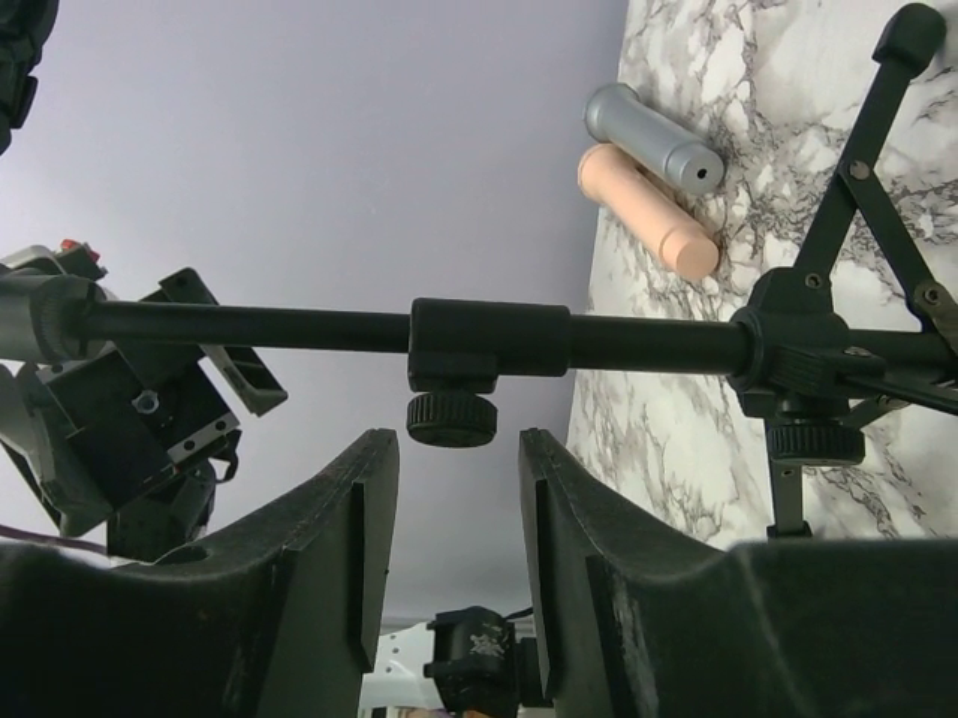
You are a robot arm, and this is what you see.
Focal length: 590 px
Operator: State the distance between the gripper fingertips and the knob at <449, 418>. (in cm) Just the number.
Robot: 1.4
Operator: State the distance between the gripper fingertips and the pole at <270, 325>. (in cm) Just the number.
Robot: 5.6
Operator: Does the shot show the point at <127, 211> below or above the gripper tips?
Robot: above
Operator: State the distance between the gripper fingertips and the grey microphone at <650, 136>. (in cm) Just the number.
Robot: 30.2
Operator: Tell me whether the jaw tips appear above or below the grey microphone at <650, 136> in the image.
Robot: below
